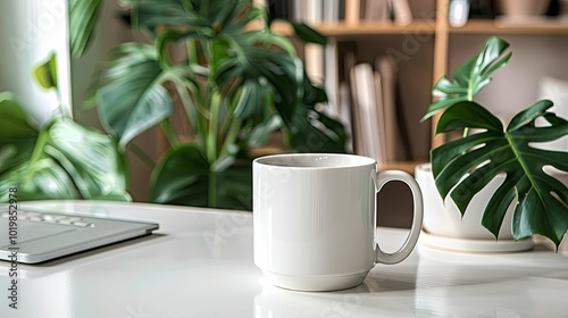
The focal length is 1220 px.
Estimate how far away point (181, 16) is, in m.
1.688
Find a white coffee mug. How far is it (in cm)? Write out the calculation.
Position in the image: (322, 219)
Endpoints: (255, 223), (422, 214)
Apparent size = sqrt((422 - 255)^2 + (223 - 214)^2) = 167 px
Actual size ≈ 12.7 cm
Depth = focal length * actual size / apparent size = 1220 * 12.7 / 167 = 92.8 cm
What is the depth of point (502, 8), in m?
2.176
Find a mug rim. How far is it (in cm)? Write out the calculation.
Position in the image: (347, 165)
Endpoints: (252, 161), (376, 161)
Apparent size = 376 - 252 = 124 px
Actual size ≈ 9.8 cm
Depth = focal length * actual size / apparent size = 1220 * 9.8 / 124 = 96.4 cm
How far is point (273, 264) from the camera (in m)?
0.938
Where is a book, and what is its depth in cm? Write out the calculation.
Position in the image: (390, 108)
Endpoints: (384, 56), (394, 160)
Apparent size = sqrt((394 - 384)^2 + (160 - 56)^2) = 104 px
Actual size ≈ 18.9 cm
Depth = focal length * actual size / apparent size = 1220 * 18.9 / 104 = 221.7 cm
